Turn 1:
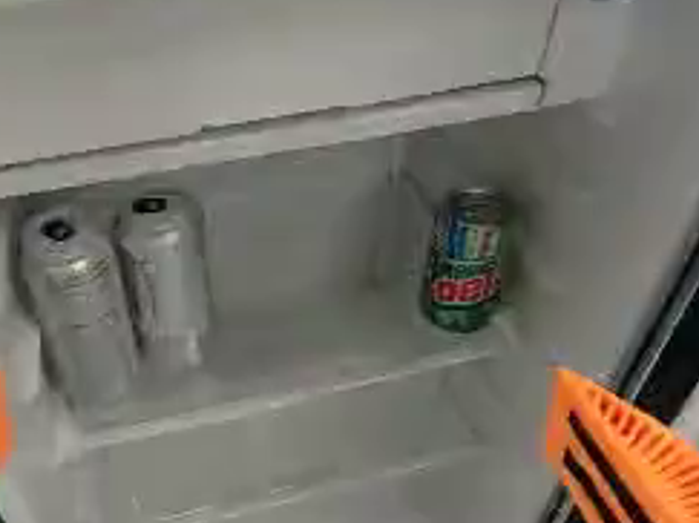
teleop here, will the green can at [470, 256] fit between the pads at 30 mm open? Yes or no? No.
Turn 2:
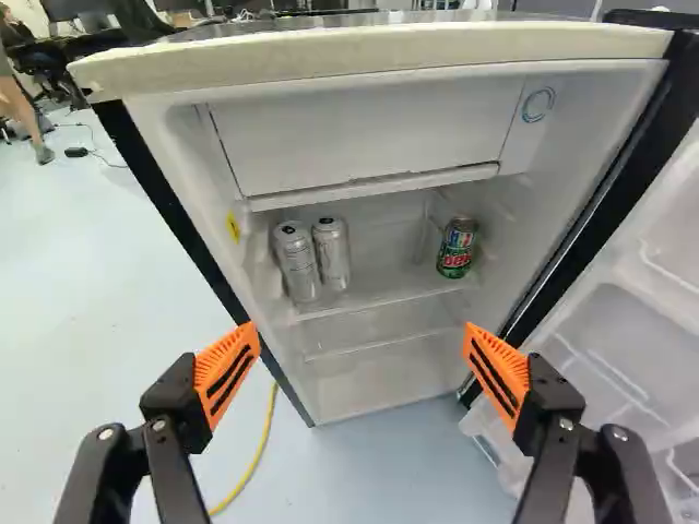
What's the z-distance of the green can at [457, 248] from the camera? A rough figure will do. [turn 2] 479 mm from the camera.
